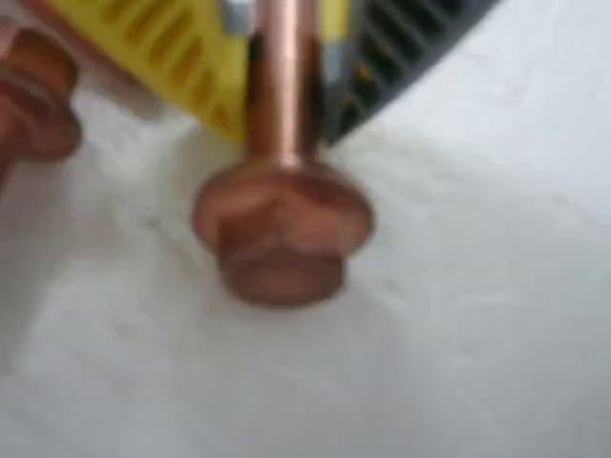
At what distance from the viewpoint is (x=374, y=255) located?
0.464 feet

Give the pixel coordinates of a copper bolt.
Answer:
(282, 230)

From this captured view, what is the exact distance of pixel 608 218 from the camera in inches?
4.53

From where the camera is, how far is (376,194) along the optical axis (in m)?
0.134
